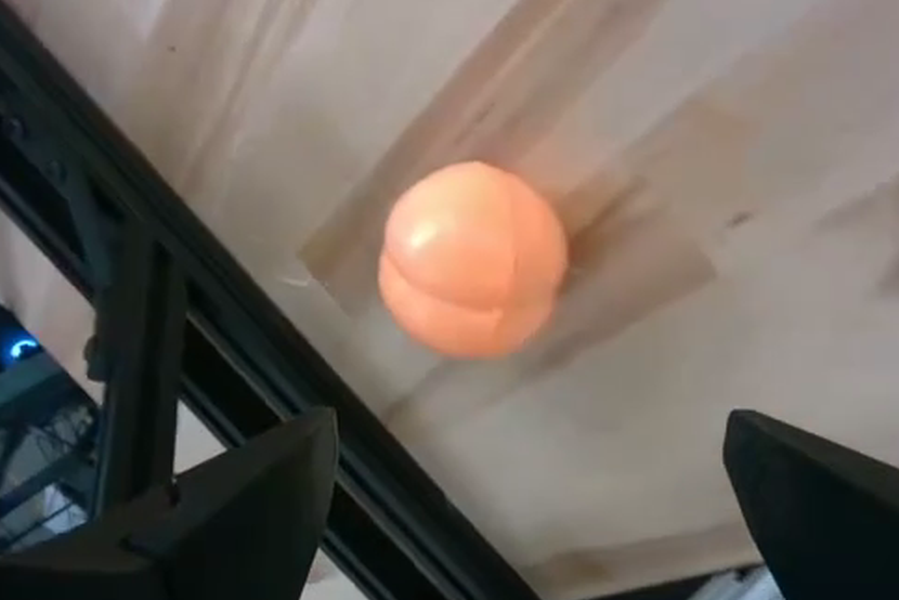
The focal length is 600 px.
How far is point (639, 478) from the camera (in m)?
0.230
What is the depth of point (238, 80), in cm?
20.9
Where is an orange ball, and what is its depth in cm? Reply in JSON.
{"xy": [474, 259], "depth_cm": 16.6}
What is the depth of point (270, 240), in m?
0.243
